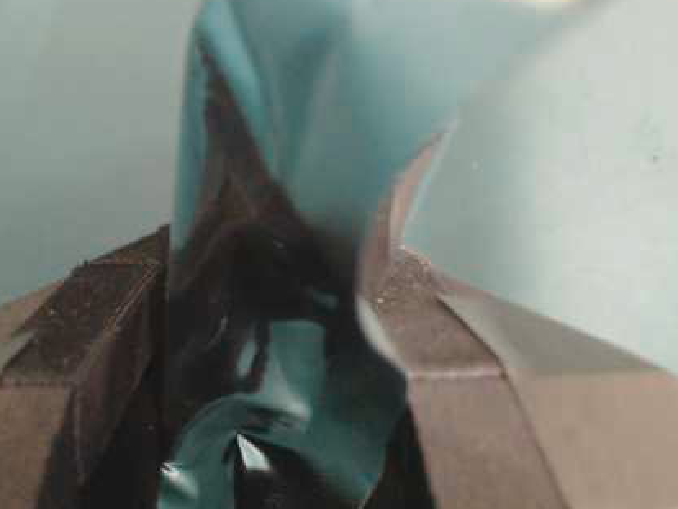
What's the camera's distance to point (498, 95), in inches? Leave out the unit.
8.1

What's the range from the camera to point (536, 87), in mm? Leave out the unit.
209

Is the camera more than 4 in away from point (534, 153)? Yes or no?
Yes.

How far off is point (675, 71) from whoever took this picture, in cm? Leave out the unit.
21.6

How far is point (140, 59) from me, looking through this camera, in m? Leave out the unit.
0.197

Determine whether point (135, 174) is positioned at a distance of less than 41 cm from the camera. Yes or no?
Yes.

